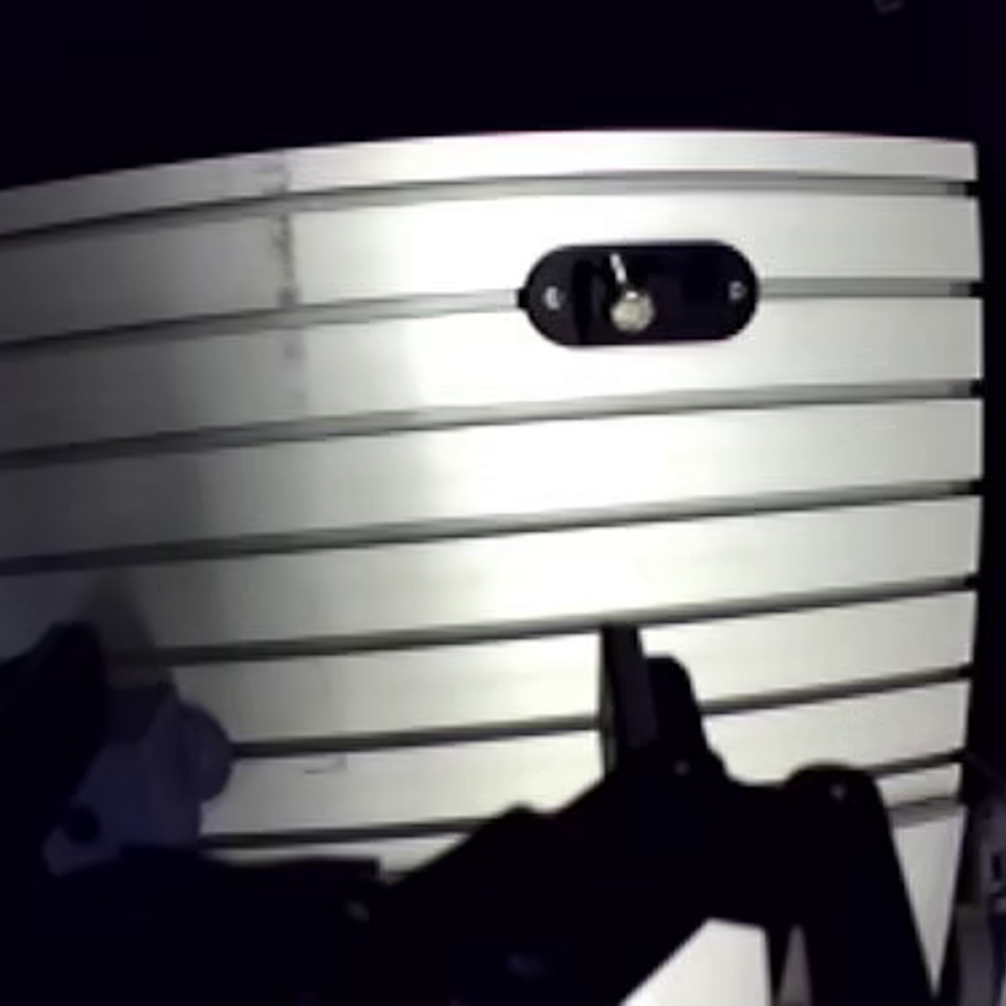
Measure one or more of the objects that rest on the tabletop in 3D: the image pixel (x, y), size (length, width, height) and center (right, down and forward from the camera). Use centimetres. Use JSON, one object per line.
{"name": "black oval switch plate", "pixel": [683, 290], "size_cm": [10.3, 4.4, 5.3], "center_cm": [6.1, -8.9, 42.3]}

